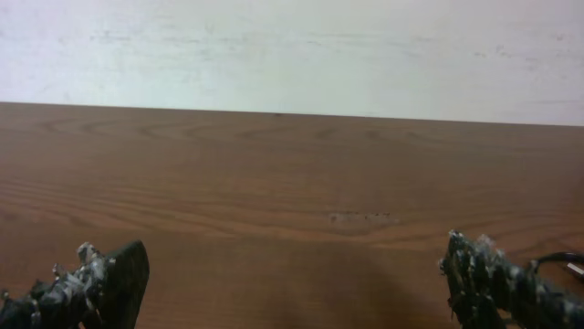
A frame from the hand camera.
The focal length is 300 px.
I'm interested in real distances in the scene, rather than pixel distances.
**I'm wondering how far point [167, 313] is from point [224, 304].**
Around 4.8 centimeters, point to point.

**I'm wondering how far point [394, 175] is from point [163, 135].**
Around 39.2 centimeters, point to point.

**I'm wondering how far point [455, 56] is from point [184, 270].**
Around 55.8 centimeters, point to point.

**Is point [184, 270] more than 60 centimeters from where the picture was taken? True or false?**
False

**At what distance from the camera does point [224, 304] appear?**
25.9 centimeters from the camera.

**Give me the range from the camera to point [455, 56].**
I'd say 53.2 centimeters.

